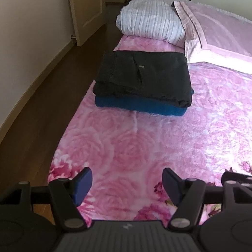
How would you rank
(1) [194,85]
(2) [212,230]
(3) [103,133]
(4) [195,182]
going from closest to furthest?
(2) [212,230] < (4) [195,182] < (3) [103,133] < (1) [194,85]

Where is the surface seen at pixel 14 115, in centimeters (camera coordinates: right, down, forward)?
(-81.9, -7.8, 117.6)

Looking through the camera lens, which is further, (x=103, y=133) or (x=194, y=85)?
(x=194, y=85)

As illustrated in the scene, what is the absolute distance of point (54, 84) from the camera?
139.0cm

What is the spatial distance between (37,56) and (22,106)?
419mm

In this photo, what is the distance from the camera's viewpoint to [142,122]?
561 mm

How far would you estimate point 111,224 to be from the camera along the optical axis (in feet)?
0.199

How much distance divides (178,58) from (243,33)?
1.644 ft

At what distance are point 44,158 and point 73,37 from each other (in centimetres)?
130.4

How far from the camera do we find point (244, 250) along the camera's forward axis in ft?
0.129

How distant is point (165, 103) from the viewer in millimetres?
519

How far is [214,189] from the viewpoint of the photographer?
0.090m

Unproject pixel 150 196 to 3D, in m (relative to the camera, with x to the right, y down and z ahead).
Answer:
(0.060, 0.172, 0.425)

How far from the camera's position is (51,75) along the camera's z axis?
4.778 ft

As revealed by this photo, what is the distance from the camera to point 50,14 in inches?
49.66

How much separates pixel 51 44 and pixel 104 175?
1409mm

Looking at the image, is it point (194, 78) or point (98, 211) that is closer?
point (98, 211)

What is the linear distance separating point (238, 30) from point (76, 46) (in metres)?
1.531

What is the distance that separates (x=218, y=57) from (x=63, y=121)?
992 mm

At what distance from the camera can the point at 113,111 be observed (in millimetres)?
580

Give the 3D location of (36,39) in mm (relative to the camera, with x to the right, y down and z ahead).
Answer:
(-710, -690, 1218)

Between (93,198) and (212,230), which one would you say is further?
(93,198)

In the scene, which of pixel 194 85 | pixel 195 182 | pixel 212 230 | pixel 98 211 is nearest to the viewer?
pixel 212 230
